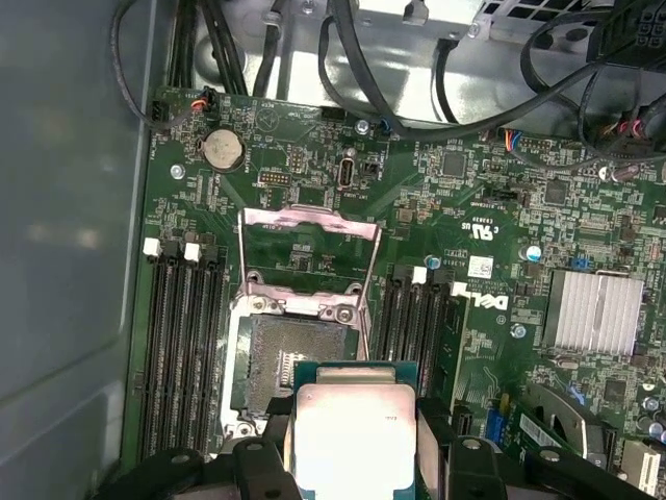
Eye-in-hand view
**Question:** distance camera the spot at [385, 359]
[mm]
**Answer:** 225

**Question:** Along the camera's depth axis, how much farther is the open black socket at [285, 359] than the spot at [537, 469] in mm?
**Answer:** 126

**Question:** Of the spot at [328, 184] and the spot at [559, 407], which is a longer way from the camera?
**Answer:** spot at [328, 184]

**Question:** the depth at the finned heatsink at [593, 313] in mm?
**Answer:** 217

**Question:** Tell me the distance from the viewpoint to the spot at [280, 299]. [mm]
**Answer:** 218

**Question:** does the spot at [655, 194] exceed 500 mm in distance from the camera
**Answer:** no

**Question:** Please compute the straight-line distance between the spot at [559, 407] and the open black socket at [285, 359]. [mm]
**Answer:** 134

